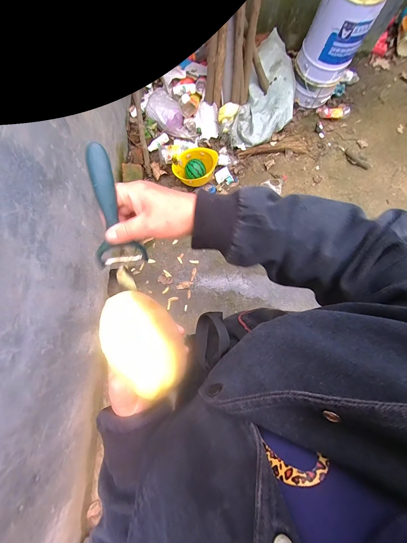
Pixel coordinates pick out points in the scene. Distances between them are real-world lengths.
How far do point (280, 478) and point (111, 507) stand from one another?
184 mm

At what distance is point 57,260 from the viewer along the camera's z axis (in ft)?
2.50

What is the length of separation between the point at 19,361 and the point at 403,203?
79.35 inches

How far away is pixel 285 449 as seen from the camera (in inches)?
6.50

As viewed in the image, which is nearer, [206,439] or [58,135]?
[206,439]

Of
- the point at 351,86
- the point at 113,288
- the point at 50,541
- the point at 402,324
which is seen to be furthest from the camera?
the point at 351,86

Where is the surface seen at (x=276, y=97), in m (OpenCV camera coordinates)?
(0.441, -1.056, 1.401)

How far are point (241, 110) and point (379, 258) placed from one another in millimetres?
1440

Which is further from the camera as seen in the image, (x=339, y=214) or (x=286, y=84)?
(x=286, y=84)

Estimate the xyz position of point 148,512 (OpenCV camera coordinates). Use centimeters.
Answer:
(-4.2, 18.2, 17.4)

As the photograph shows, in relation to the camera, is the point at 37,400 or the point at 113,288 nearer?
the point at 37,400

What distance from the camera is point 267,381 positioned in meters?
0.20

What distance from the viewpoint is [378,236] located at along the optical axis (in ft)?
0.75

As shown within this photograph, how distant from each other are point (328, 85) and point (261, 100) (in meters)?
0.44

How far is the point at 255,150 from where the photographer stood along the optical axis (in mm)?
1434

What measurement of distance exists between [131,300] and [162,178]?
1.33 meters

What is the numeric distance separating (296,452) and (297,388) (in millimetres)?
43

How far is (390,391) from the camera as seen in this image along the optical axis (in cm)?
14.7

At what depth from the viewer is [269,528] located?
4.88 inches

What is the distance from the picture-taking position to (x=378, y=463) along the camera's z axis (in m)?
0.13

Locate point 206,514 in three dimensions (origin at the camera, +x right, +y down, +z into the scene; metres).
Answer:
(0.002, 0.152, 0.145)

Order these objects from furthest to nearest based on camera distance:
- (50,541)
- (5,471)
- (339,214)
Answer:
(50,541) → (5,471) → (339,214)

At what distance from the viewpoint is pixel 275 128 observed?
1.41 metres
